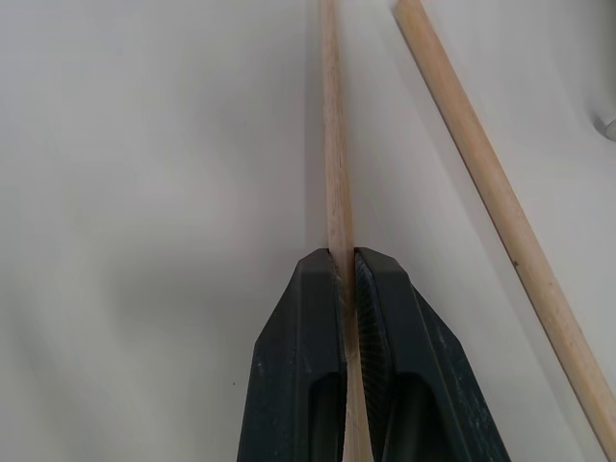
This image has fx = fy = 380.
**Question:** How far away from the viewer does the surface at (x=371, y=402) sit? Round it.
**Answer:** I'd say 7 cm.

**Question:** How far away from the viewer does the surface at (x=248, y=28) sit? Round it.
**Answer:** I'd say 11 cm.

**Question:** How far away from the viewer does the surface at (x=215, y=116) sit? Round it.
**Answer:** I'd say 11 cm.

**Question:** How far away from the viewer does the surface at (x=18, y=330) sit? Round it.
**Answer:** I'd say 9 cm.

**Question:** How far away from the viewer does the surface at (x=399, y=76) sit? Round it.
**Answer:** I'd say 12 cm.

